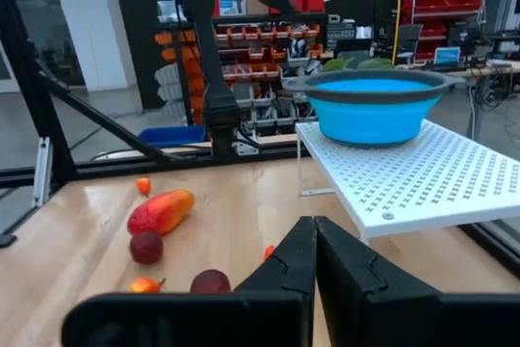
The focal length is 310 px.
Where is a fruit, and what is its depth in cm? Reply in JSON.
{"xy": [161, 212], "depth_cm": 48.3}
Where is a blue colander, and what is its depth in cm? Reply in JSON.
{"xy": [373, 104], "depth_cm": 36.3}
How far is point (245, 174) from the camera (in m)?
0.70
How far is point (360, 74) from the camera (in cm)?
51.6
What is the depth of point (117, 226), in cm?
53.1
